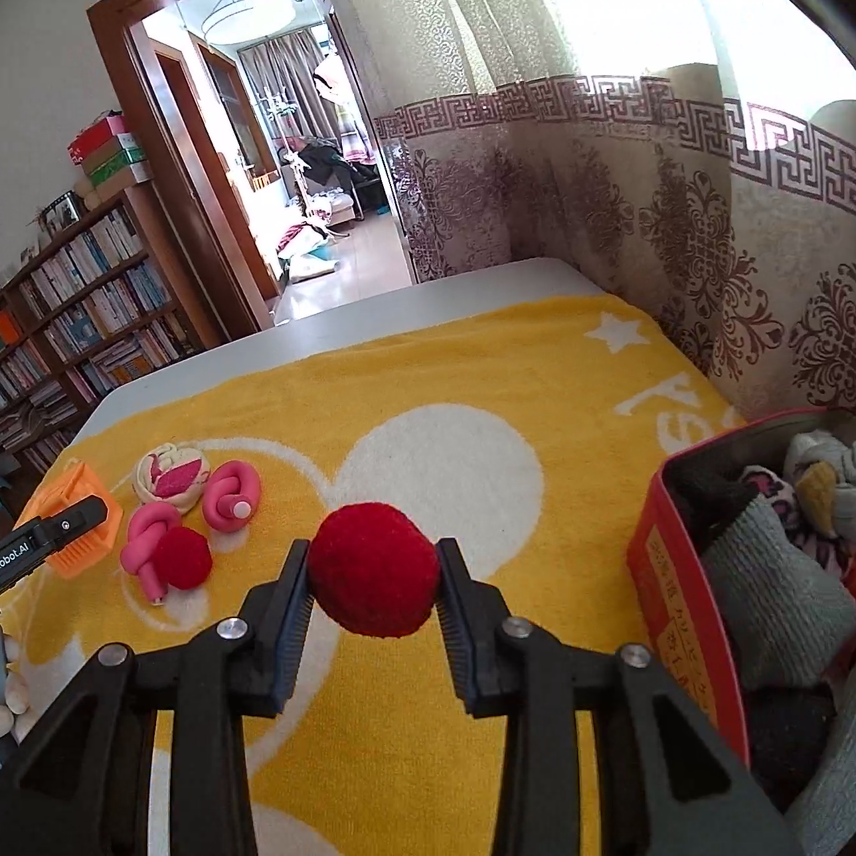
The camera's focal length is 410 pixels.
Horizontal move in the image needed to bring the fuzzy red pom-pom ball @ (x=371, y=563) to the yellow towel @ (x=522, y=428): right.
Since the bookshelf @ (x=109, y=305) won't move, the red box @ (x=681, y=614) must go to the left in the image to meet it.
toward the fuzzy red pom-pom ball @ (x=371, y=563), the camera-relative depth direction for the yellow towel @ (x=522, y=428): closer
